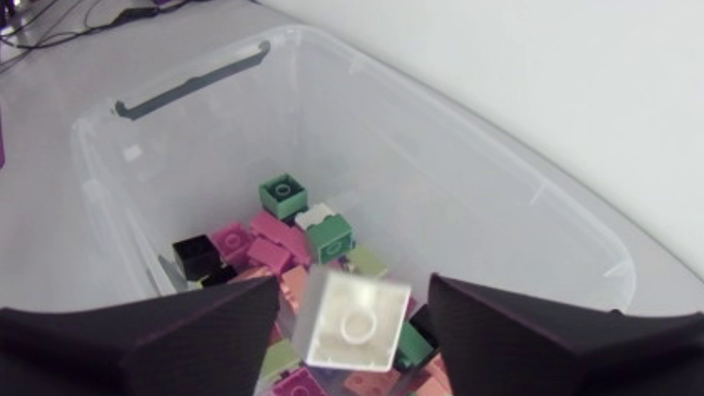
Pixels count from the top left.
Is the single-stud brick at [282, 194] over 7 cm across?
[1] Yes
[2] No
2
what's the camera-frame offset from the container at [286, 104] to the single-stud brick at [282, 194] (left/right, up/down, forward/back)?
[1] 0.8 cm left, then 7.3 cm up, then 3.1 cm forward
[2] 0.8 cm left, then 7.3 cm down, then 3.1 cm forward
2
